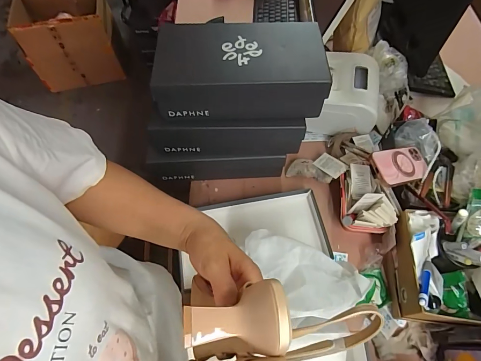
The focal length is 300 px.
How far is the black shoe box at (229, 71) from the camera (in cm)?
56.3
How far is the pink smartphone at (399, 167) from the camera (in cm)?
61.0
